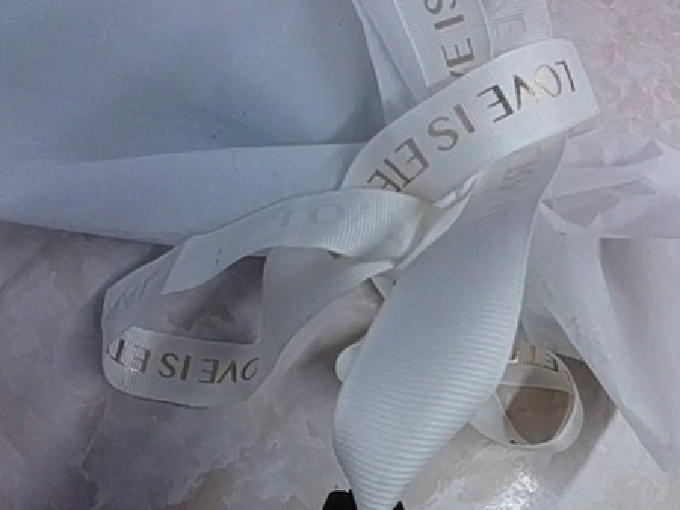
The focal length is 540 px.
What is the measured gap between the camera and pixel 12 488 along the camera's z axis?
15.9 cm

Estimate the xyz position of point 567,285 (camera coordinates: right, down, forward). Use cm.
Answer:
(6.8, 0.9, 15.0)

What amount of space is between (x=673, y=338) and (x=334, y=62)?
0.493 ft

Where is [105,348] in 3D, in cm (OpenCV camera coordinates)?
(-8.3, 3.3, 17.4)

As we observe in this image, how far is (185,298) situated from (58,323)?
0.171 ft

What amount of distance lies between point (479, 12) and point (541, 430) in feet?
0.496

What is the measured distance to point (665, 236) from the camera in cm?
12.0

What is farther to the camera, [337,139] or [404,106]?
[337,139]

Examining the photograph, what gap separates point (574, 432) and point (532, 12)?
0.154 metres

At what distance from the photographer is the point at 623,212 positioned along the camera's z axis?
0.136 meters

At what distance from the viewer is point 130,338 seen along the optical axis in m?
0.179

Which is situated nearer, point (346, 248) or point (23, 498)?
point (346, 248)

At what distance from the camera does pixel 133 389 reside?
179 mm

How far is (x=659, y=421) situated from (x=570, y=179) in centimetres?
8.2

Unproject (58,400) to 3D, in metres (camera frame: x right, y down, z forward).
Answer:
(-0.105, 0.054, 0.174)

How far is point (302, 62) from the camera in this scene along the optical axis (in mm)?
190

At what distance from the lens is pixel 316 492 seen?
173 mm

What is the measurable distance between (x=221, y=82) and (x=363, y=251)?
9.1 cm

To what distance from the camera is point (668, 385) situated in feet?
0.450

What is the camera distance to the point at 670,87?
0.901 feet

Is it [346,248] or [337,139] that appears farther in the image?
[337,139]
